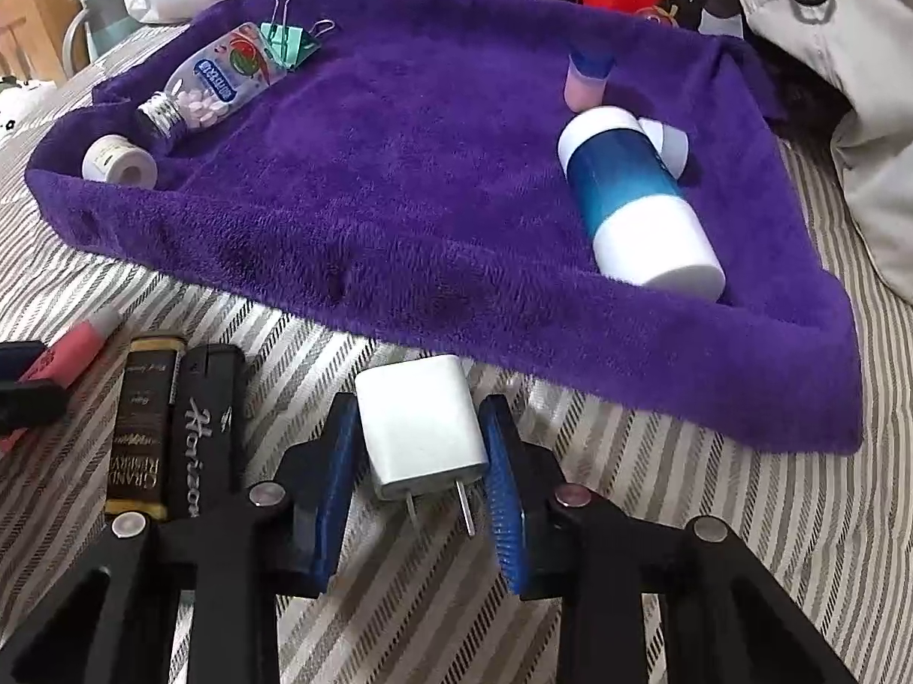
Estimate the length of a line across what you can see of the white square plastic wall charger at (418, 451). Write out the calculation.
Actual span: about 2.6 cm
Opposite edges: (370, 461), (482, 439)
Apparent span = sqrt((482 - 370)^2 + (461 - 439)^2) = 114 px
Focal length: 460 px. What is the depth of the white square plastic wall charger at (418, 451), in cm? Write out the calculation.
Distance from the camera = focal length * actual span / apparent span = 460 * 2.6 / 114 = 10.5 cm
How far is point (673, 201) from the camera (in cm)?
12.0
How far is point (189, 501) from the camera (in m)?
0.102
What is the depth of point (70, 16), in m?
0.486
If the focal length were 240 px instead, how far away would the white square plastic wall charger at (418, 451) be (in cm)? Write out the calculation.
Distance from the camera = focal length * actual span / apparent span = 240 * 2.6 / 114 = 5.5 cm
